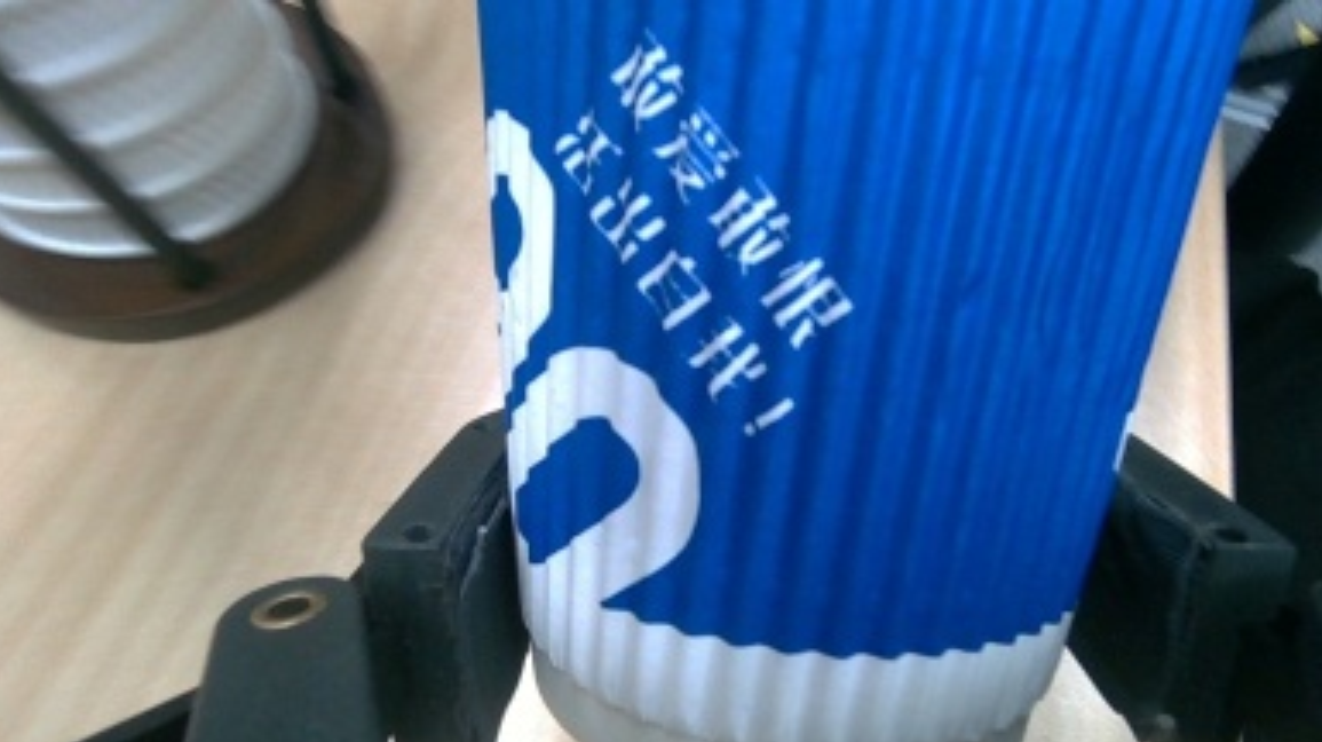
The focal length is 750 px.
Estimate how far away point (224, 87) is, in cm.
15.6
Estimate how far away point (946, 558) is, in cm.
6.0
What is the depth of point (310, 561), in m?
0.157
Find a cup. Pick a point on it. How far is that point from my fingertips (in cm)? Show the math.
Where the fingertips would meet: pixel (768, 461), depth ≈ 11.4 cm
Cup: pixel (842, 197), depth ≈ 4.9 cm
Ahead = object depth − fingertip depth = 4.9 − 11.4 = -6.5 cm
Right of the fingertips ≈ 0.0 cm
Down from the fingertips ≈ -2.2 cm
Total distance = √(ahead² + right² + down²) = √((-6.5)² + 0.0² + (-2.2)²) = 6.9 cm
